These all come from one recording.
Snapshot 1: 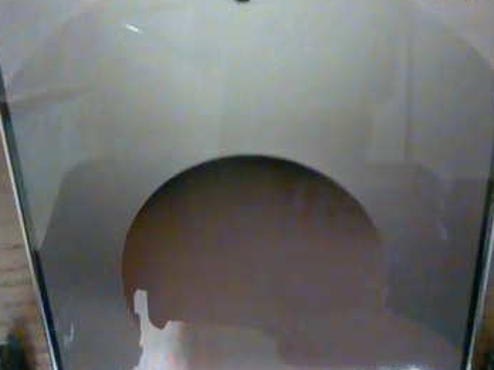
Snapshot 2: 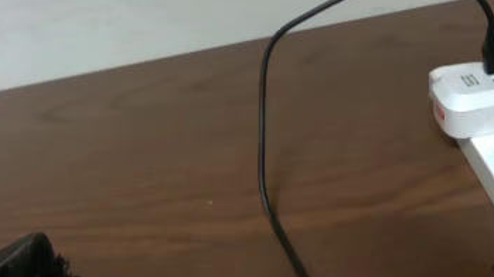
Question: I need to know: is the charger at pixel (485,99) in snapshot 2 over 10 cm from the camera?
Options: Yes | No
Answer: Yes

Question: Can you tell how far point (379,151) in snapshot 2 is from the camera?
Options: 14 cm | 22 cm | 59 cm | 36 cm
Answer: 36 cm

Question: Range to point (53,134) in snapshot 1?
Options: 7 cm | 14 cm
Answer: 7 cm

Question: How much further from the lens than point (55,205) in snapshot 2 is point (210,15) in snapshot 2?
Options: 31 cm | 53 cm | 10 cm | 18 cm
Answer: 18 cm

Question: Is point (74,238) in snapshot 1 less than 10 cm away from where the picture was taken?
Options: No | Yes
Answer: Yes

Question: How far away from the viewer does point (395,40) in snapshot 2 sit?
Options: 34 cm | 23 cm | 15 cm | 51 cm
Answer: 51 cm

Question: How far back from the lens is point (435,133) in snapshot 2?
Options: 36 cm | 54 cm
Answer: 36 cm

